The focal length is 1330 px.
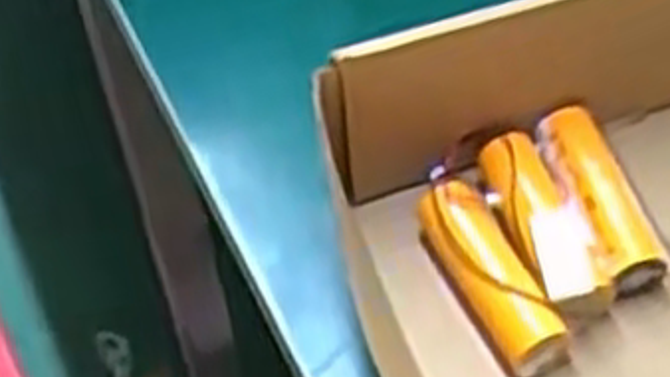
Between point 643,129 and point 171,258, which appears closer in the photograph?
point 643,129

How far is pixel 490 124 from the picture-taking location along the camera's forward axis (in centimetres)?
47.7

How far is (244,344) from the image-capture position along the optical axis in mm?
1269

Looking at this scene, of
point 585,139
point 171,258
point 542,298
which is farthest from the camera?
point 171,258

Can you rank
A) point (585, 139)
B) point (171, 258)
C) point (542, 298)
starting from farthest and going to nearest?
point (171, 258)
point (585, 139)
point (542, 298)

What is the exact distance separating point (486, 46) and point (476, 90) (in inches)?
0.75

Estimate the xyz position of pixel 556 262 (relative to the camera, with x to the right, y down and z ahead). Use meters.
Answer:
(0.073, 0.025, 0.441)

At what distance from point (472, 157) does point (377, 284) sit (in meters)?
0.061

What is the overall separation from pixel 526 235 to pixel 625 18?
0.086 m

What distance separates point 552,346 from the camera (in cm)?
43.0

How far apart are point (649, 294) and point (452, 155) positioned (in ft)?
0.280

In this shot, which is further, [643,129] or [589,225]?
[643,129]

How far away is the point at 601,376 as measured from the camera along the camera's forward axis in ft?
1.464

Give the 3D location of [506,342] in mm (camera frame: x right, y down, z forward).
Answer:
(55, 49, 430)

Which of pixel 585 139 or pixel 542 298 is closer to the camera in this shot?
pixel 542 298

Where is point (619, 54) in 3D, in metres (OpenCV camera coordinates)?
(0.103, -0.048, 0.477)

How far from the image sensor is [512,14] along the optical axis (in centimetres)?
44.7

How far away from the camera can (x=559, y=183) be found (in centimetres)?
46.8

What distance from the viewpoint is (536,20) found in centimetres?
45.1

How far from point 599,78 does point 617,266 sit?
0.247 feet

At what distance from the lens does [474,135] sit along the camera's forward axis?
479 millimetres

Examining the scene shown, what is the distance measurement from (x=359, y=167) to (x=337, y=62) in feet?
0.165

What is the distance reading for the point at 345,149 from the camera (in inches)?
18.35
